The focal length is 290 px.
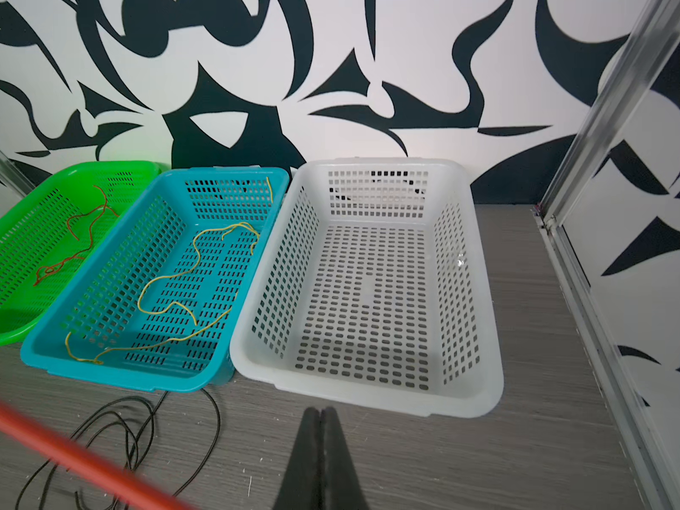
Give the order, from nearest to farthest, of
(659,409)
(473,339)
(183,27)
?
(473,339), (659,409), (183,27)

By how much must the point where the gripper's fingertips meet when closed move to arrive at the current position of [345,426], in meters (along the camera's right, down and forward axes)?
(0.010, 0.135, 0.239)

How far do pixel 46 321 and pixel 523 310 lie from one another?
624 mm

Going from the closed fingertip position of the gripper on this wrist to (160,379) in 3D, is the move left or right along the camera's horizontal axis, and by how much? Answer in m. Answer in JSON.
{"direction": "left", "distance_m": 0.177}

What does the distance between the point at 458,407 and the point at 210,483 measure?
0.279 m

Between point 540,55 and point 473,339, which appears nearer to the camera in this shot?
point 473,339

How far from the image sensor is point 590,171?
18.40 inches

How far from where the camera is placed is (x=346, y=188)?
505 mm

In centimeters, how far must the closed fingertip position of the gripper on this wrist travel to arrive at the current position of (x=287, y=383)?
19.2

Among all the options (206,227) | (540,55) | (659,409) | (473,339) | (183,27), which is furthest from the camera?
(206,227)

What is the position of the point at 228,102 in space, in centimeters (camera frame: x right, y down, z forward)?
(-20.0, -25.2, 49.6)

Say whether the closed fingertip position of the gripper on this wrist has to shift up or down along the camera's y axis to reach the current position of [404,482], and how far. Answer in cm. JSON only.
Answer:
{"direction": "down", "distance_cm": 16.9}

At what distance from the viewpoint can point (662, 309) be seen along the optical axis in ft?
1.200

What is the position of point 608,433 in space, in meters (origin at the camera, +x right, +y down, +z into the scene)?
(0.284, 0.177, 0.320)

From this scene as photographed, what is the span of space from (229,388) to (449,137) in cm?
49.1

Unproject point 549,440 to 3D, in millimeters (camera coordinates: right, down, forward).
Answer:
(223, 185, 318)

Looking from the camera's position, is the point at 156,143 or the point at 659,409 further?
the point at 156,143

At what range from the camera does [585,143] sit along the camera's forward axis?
45.7cm

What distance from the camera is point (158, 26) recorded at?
16.90 inches

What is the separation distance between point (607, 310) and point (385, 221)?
338 millimetres

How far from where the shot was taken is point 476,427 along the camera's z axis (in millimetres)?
327

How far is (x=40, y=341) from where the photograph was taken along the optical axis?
319 millimetres

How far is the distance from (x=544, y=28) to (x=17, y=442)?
2.754 feet

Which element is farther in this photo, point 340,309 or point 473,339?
point 340,309

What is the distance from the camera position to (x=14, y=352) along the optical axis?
42.4 cm

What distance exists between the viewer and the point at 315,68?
1.445ft

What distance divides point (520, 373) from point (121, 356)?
0.543 m
